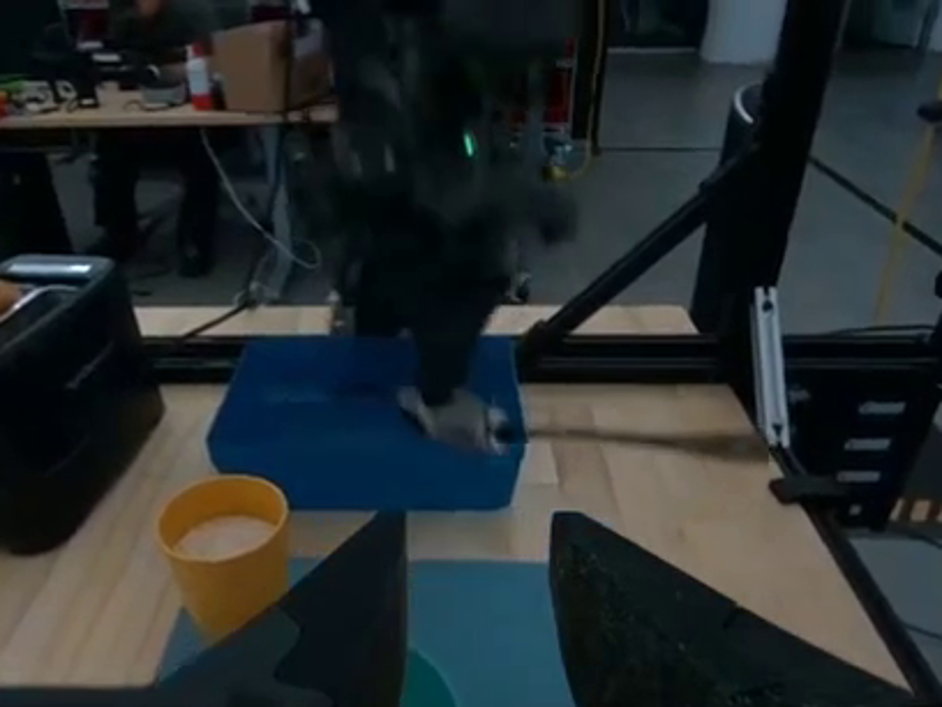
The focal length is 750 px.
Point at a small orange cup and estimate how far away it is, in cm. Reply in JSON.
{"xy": [236, 585], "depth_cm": 44.7}
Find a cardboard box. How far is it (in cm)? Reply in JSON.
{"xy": [250, 47], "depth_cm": 259.1}
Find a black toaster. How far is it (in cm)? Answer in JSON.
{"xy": [15, 414], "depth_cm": 53.3}
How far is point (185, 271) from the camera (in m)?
3.42
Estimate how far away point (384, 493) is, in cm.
61.1
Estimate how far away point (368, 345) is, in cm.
73.8
